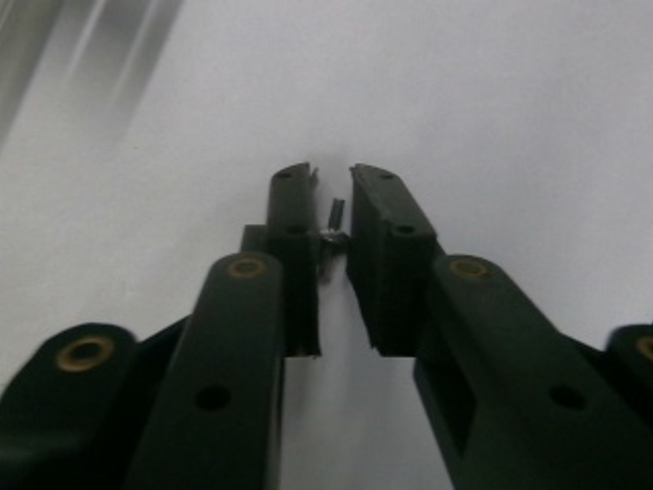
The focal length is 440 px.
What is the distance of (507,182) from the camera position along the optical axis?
11.8cm

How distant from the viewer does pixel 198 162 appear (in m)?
0.106

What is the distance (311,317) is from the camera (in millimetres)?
88

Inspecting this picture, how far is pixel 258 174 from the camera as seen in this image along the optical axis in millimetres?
108

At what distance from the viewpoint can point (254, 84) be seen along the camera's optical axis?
108mm

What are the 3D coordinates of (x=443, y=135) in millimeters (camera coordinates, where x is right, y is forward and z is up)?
(30, 115, 28)

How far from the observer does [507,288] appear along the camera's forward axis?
7.5cm

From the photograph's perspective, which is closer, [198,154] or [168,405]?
[168,405]

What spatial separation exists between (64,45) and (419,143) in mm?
89

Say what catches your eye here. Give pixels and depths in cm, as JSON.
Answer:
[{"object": "small dark screw", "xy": [335, 213], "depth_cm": 10.2}]

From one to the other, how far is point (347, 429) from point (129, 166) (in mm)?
84

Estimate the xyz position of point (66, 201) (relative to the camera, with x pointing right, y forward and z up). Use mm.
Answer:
(-62, 102, 10)

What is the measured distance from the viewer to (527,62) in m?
0.119

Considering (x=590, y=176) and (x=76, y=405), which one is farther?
(x=590, y=176)

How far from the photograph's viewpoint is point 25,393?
0.178ft

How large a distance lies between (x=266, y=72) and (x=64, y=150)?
52 mm

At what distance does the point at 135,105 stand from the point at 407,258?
0.241 feet

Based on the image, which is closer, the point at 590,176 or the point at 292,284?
the point at 292,284
